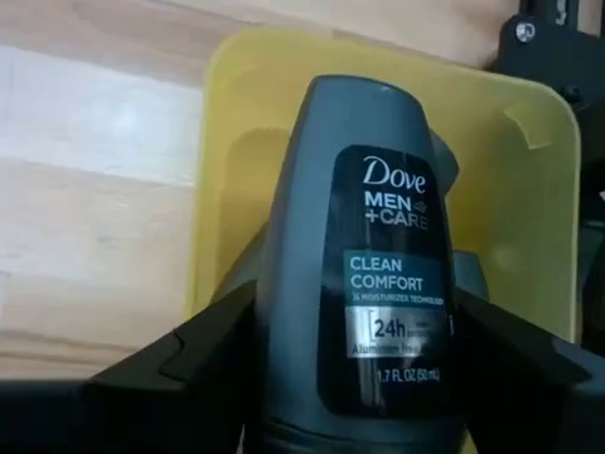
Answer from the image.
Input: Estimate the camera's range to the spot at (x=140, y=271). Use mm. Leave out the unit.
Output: 169
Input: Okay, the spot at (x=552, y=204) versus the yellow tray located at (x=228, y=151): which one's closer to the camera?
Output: spot at (x=552, y=204)
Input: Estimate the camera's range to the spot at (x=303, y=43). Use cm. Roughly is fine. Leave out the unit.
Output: 13
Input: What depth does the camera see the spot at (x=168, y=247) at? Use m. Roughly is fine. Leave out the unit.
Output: 0.17
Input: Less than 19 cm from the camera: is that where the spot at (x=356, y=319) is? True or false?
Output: True.
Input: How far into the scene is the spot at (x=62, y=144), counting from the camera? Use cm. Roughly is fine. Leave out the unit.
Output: 17
